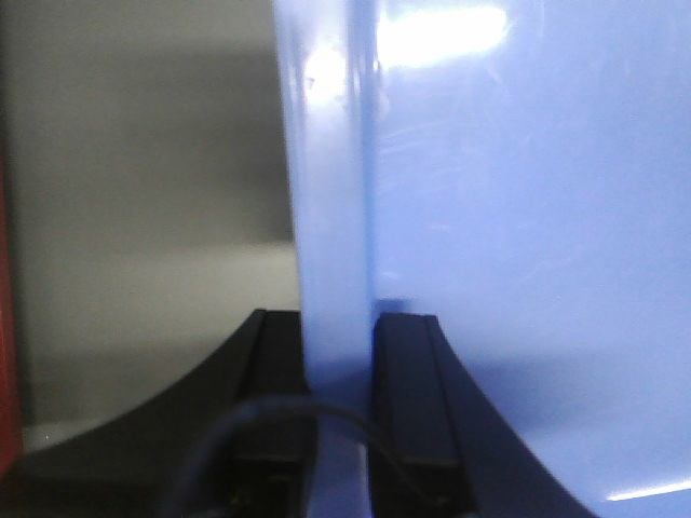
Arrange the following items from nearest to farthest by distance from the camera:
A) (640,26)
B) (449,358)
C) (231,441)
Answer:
(231,441), (449,358), (640,26)

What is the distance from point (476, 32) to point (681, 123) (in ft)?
0.202

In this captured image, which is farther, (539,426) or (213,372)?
(539,426)

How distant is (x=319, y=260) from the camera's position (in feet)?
0.288

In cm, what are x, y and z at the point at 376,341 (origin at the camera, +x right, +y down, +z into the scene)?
(0.8, 2.0, 10.0)

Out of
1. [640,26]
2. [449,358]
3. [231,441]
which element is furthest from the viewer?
[640,26]

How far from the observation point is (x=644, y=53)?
0.442 ft

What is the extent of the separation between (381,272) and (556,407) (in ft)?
0.232

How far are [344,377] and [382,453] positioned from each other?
0.074 ft

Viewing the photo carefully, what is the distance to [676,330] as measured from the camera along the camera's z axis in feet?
0.507

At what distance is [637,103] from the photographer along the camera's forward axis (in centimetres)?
13.9

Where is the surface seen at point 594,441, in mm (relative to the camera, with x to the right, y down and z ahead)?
(80, 63, 164)

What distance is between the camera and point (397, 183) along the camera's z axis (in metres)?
0.137

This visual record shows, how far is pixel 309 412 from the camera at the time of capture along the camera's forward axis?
0.281ft

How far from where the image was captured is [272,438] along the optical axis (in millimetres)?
75

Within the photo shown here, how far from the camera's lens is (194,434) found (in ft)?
0.226

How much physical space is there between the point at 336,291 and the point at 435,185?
0.060 m

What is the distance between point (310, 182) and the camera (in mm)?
85

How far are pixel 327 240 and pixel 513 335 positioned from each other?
88mm

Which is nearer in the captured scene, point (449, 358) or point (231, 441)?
point (231, 441)

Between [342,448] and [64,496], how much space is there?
57mm

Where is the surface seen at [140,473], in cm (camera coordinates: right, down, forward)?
(-2.2, 2.7, 6.1)
